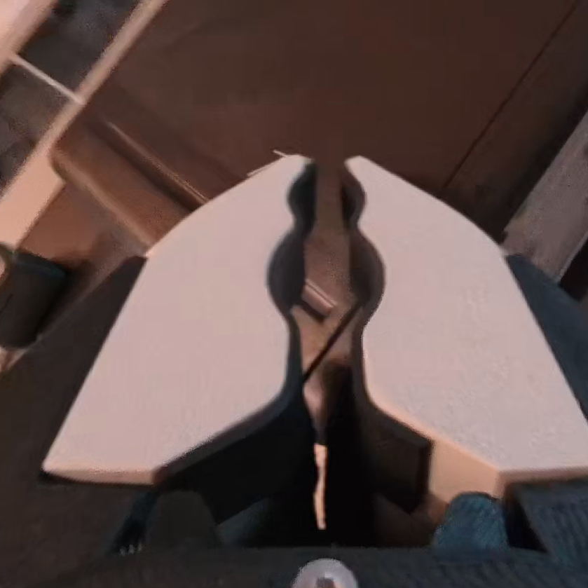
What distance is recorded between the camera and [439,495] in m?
0.073

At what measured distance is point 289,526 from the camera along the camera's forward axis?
0.329 m

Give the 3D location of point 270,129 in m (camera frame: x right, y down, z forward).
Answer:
(-0.007, -0.053, 0.172)

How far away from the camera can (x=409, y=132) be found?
150 mm

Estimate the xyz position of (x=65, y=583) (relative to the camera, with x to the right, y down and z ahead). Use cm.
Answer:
(-2.0, 2.5, 5.7)

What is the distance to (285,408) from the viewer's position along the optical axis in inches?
2.91

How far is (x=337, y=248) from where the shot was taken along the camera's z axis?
152 mm

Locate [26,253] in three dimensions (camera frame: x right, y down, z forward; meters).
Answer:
(-0.219, -0.040, 0.484)

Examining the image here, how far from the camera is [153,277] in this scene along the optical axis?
0.093 m

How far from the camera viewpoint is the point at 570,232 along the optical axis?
0.742 ft

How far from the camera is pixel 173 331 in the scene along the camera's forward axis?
8.4 centimetres

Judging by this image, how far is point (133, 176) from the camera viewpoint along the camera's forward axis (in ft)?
0.637
